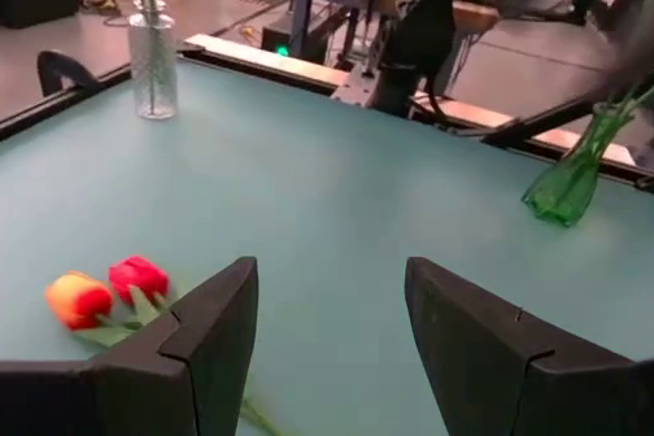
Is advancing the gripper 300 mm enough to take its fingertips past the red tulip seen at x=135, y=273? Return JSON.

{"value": true}

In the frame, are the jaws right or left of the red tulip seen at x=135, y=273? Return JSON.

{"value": "right"}

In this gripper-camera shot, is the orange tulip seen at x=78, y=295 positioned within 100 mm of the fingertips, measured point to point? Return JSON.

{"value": false}

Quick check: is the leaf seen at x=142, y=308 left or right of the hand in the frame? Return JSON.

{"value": "left"}

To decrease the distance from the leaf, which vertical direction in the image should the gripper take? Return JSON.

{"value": "down"}

